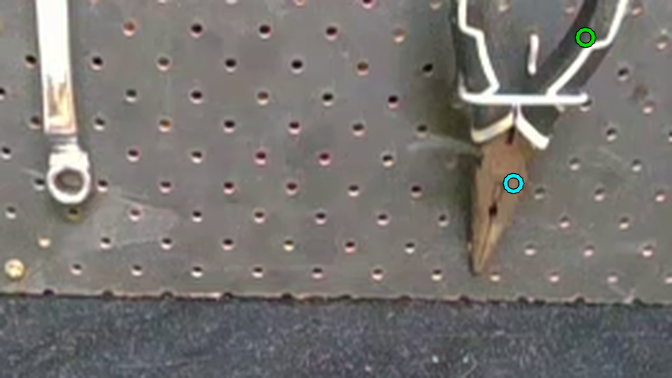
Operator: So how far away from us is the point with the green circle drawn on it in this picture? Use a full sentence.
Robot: The estimated depth of the point with the green circle drawn on it from the camera is 279 mm.
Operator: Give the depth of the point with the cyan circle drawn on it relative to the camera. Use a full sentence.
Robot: The distance between the lens and the point with the cyan circle drawn on it is 353 mm.
